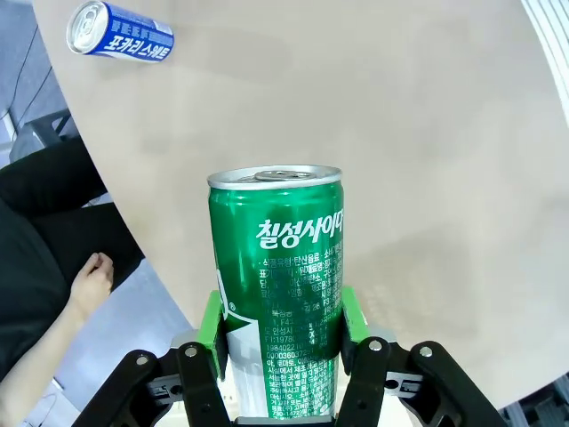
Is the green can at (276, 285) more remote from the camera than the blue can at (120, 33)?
No
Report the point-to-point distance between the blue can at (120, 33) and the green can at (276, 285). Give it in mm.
About 268 mm, straight-line.
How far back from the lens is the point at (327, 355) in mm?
About 120 mm.
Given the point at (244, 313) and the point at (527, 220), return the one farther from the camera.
The point at (527, 220) is deeper.
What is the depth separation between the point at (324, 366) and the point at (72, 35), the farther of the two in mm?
94 mm behind.
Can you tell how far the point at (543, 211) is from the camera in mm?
I'd say 320 mm.
